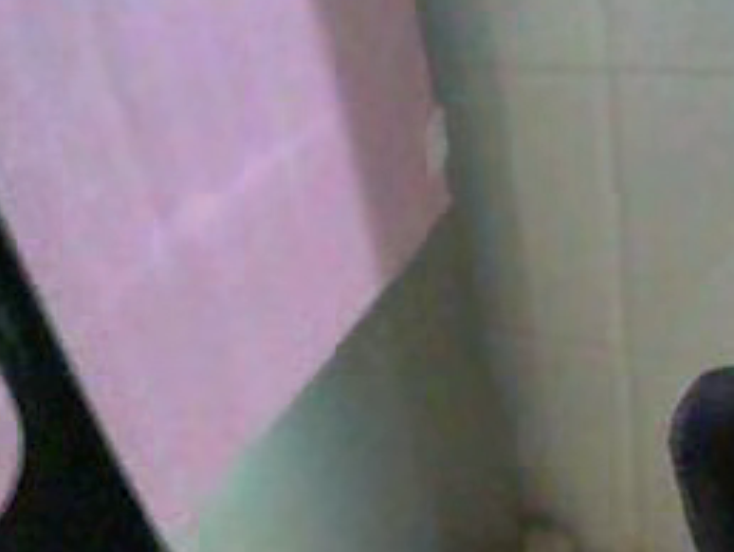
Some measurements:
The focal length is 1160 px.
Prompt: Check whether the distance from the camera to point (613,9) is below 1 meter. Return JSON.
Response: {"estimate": true}

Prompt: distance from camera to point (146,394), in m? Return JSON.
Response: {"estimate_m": 0.538}

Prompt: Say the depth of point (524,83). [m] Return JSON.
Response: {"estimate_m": 0.877}

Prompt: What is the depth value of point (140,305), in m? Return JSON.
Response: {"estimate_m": 0.530}

